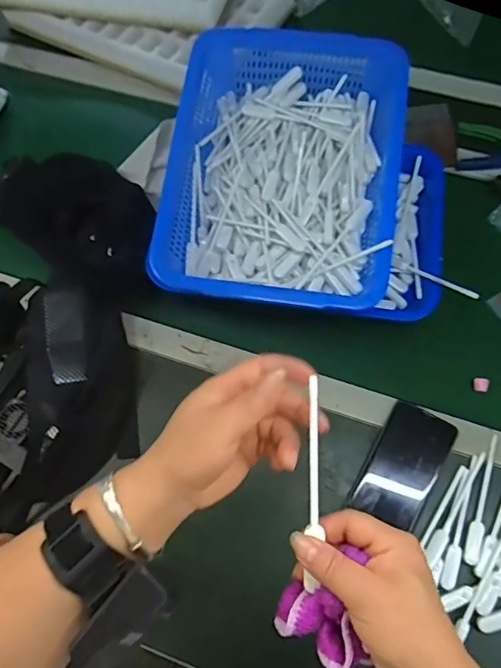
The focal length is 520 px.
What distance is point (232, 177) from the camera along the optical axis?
2.087ft

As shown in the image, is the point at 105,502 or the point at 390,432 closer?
the point at 105,502

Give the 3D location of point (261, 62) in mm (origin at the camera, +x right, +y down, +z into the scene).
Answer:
(14, -358, 678)

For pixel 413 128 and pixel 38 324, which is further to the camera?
pixel 413 128

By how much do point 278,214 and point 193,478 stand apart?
38.2 cm

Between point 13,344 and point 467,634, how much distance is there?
592mm

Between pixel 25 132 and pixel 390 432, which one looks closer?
pixel 390 432

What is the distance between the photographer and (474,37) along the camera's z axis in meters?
0.839

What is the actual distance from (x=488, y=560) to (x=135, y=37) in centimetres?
85.4

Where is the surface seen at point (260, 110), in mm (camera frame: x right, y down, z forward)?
(13, -292, 676)

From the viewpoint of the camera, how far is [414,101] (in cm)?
79.2

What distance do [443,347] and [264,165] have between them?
380 millimetres

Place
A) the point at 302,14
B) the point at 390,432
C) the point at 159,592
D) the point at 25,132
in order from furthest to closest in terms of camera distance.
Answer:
the point at 302,14 > the point at 25,132 > the point at 390,432 > the point at 159,592

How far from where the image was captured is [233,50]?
66.7 centimetres

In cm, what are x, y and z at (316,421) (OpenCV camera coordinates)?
(4.3, 5.7, 33.7)

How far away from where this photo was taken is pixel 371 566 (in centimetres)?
32.1

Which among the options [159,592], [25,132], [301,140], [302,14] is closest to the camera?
[159,592]

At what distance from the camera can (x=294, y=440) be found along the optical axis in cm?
34.8

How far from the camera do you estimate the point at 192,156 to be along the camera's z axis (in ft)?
2.084

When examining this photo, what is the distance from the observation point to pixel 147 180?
750 millimetres

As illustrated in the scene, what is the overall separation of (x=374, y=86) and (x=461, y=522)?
537 mm

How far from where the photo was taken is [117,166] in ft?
2.451

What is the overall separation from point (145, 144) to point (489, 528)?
667 mm
